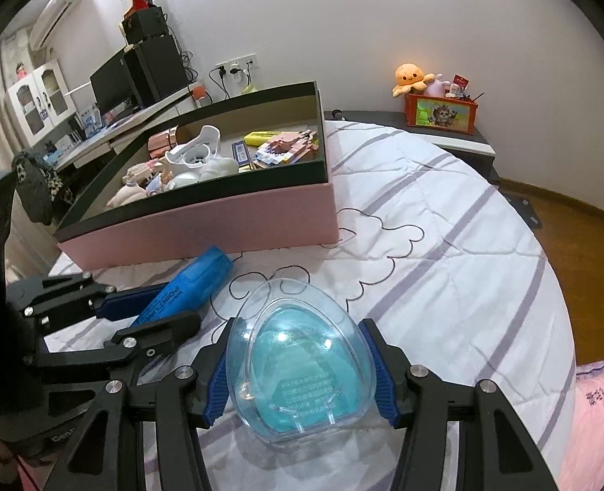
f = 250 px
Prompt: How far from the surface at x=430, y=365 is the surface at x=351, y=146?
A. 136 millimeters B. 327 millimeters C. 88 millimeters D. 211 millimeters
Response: D

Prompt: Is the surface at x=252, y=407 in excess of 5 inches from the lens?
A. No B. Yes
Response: A

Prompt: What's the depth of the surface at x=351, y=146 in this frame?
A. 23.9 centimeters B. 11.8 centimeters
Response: A

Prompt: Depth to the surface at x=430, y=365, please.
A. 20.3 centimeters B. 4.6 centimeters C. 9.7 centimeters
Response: C

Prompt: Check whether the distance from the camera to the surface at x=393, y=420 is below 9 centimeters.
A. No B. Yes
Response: B

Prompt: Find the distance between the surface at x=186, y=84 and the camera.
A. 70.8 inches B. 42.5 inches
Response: B

